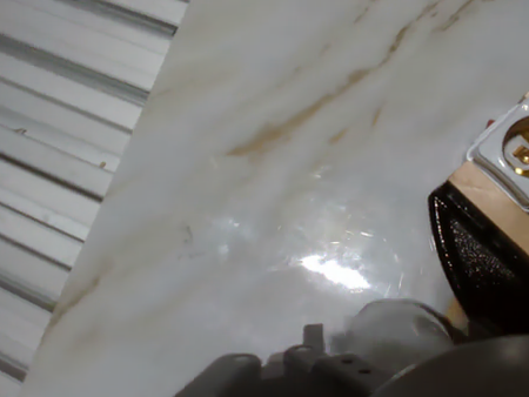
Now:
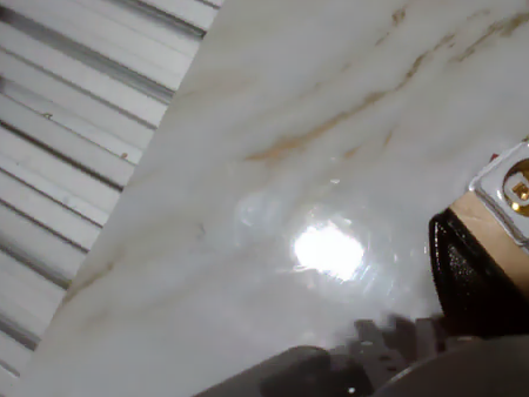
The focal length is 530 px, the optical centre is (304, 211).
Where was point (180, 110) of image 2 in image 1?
[155, 111]
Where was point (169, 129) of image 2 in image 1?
[146, 132]
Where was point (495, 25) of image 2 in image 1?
out of view
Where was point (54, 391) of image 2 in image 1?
out of view
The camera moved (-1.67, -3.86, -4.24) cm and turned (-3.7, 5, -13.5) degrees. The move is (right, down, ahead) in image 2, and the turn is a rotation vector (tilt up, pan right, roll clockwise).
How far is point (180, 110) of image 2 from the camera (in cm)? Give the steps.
Match in image 1: (155, 111)
Lens distortion: small
Without the rotation = (155, 111) rotated by (3.7, -5, 13.5) degrees = (134, 33)
Parallax in y = 33 - 110 = -77 px
Pixels from centre = 33 - 211 = -178 px
Depth = (focal length × move down - pixels from centre × move ahead) / parallax = (530 × (-3.86) - (-178) × (-4.24)) / (-77) = (-2045.8 - 754.72) / (-77) = -2800.52 / (-77) = 36.4 cm
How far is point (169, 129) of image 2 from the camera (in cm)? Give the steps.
Match in image 1: (146, 132)
Lens distortion: small
Without the rotation = (146, 132) rotated by (3.7, -5, 13.5) degrees = (120, 52)
Parallax in y = 52 - 129 = -77 px
Pixels from centre = 52 - 211 = -159 px
Depth = (focal length × move down - pixels from centre × move ahead) / parallax = (530 × (-3.86) - (-159) × (-4.24)) / (-77) = (-2045.8 - 674.16) / (-77) = -2719.96 / (-77) = 35.3 cm
